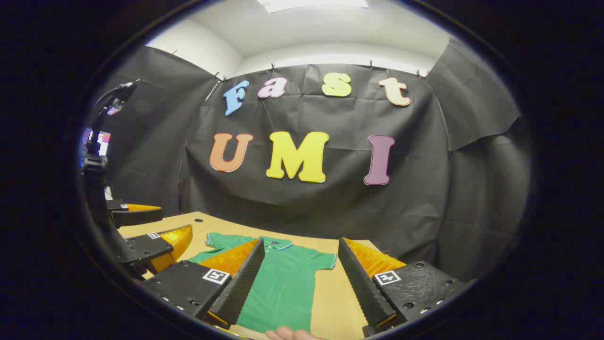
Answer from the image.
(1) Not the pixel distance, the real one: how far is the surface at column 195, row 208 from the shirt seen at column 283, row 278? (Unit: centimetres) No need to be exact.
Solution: 94 centimetres
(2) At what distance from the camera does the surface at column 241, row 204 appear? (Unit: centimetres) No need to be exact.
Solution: 88 centimetres
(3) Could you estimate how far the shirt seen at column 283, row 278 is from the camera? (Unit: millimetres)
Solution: 366 millimetres
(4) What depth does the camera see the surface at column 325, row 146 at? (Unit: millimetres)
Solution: 835 millimetres
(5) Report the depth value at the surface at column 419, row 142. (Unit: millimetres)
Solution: 698 millimetres
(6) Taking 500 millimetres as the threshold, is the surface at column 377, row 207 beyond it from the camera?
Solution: yep
